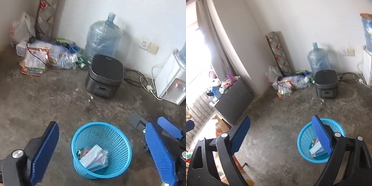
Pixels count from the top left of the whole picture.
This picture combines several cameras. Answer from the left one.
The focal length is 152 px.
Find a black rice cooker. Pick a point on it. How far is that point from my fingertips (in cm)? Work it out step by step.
Where the fingertips would meet: pixel (100, 126), depth ≈ 13.1 cm
Black rice cooker: pixel (104, 77), depth ≈ 93.1 cm
Forward = object depth - fingertip depth = 93.1 - 13.1 = 80.0 cm
Right of the fingertips ≈ 2.3 cm
Down from the fingertips ≈ -9.8 cm
Straight-line distance = sqrt(forward^2 + right^2 + down^2) = sqrt(80.0^2 + 2.3^2 + (-9.8)^2) = 80.6 cm
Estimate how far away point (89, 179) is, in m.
0.63
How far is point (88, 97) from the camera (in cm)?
102.4
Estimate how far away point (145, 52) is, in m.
1.32
